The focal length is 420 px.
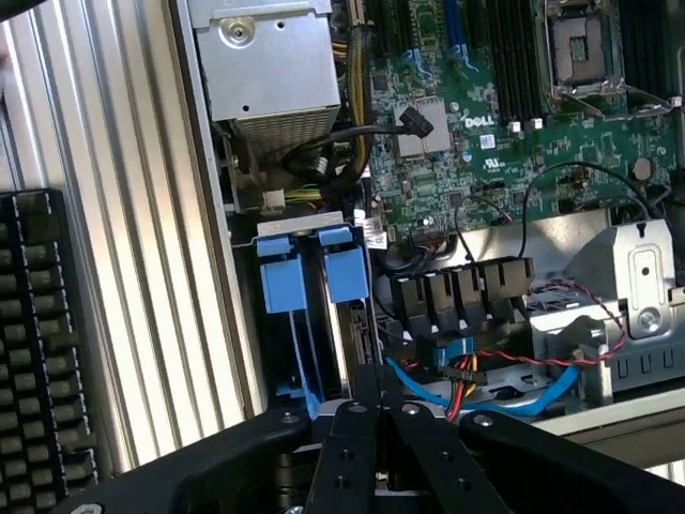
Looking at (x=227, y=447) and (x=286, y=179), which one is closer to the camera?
(x=227, y=447)

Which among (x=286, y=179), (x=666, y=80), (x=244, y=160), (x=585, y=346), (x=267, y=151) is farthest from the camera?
(x=666, y=80)

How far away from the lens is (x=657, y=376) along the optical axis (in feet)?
1.039

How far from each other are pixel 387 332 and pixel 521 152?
0.216 meters

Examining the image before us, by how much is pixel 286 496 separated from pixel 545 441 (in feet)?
0.204

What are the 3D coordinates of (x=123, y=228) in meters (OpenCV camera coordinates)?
(-0.189, -0.029, 0.362)

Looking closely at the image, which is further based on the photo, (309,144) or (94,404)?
(94,404)

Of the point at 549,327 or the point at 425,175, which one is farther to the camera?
the point at 425,175

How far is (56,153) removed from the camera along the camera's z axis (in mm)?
349

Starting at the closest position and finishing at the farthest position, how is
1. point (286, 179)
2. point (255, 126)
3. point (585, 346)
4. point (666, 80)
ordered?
point (255, 126) → point (585, 346) → point (286, 179) → point (666, 80)

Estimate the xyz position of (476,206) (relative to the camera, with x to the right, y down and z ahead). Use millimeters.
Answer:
(121, -50, 377)

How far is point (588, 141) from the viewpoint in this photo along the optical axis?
1.265 feet

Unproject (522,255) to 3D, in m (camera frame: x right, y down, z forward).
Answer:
(0.171, -0.006, 0.397)

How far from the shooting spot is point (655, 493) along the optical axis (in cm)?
7.7

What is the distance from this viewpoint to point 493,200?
1.242ft

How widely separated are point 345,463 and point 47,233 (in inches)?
13.71

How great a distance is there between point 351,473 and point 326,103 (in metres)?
0.174

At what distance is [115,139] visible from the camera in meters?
0.355

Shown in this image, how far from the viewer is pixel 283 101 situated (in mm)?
204

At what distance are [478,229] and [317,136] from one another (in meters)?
0.188

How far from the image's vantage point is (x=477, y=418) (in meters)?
0.105

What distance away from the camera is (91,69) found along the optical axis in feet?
1.140

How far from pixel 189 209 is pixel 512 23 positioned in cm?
32.5
